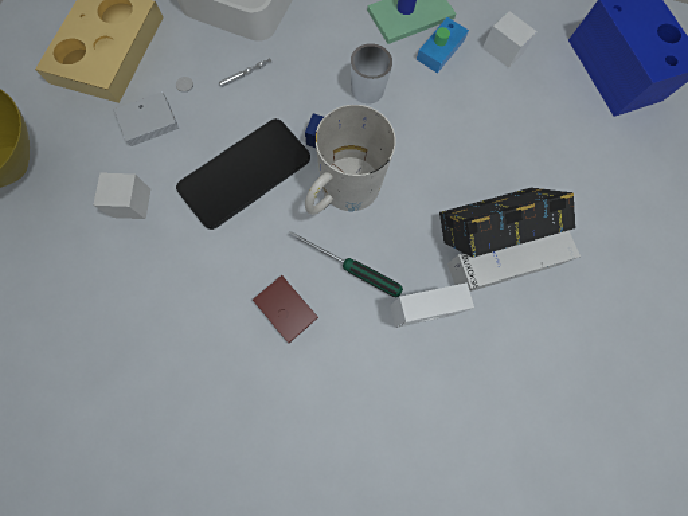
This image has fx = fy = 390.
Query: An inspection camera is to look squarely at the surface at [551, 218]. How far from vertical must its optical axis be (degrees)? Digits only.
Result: 30
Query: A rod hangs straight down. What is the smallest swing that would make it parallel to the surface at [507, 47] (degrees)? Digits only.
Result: 1
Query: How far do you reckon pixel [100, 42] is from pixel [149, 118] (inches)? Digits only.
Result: 5.1
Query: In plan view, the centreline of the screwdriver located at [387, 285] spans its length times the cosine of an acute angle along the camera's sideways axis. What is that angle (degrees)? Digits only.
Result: 29
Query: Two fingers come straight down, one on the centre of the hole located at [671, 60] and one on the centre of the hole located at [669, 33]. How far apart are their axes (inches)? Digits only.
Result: 1.6
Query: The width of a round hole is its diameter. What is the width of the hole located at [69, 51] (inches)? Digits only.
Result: 1.6
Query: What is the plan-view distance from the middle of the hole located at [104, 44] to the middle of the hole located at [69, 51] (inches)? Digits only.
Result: 1.7
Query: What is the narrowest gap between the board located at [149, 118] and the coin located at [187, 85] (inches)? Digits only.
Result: 0.7
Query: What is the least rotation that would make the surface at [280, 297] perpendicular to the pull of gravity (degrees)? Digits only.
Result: 0
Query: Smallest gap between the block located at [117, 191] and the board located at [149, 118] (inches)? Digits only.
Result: 2.2
